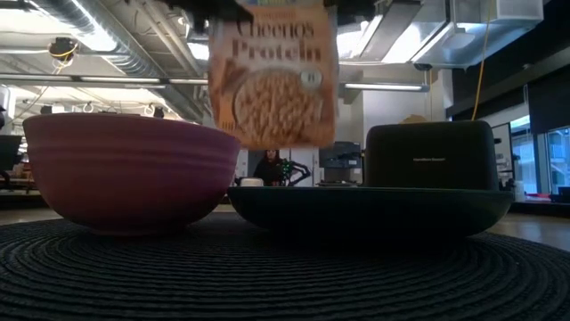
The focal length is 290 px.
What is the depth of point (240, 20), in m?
0.54
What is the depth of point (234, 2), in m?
0.52
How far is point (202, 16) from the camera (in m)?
0.53
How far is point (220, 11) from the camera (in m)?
0.50
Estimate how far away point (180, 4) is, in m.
0.49
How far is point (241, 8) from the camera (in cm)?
52.7
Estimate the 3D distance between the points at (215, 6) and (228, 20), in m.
0.04
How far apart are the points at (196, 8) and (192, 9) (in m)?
0.01
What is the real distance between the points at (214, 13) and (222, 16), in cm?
3.0
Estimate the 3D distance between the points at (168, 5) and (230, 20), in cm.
10.5
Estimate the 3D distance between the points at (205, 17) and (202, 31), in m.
0.05
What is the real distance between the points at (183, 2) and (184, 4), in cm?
0.5
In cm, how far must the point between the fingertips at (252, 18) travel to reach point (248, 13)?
1.2
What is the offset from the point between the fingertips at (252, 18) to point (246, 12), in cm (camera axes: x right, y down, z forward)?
-1.0, -0.5, -1.4
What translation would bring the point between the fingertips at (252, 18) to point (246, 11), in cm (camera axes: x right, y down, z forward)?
-1.0, -0.6, -1.4
